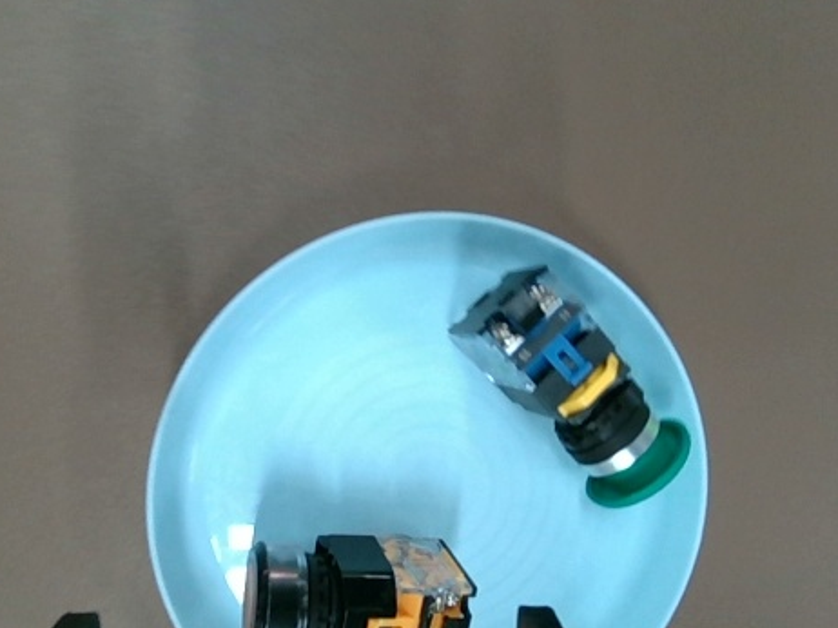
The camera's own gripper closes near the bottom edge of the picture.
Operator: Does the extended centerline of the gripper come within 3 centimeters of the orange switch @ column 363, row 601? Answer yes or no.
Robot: yes
